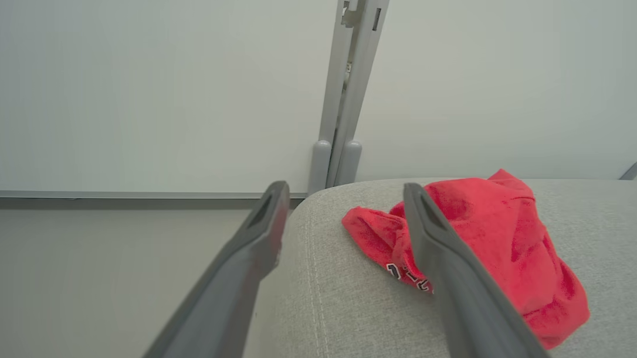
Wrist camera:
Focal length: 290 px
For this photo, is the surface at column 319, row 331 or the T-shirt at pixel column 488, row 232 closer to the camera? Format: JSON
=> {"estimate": "T-shirt at pixel column 488, row 232"}
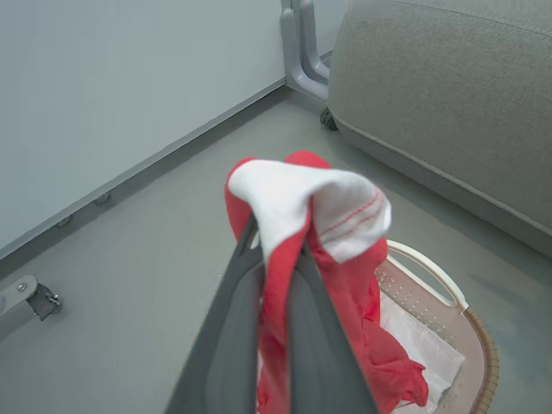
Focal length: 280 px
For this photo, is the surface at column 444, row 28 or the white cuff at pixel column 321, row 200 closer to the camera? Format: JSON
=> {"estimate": "white cuff at pixel column 321, row 200"}
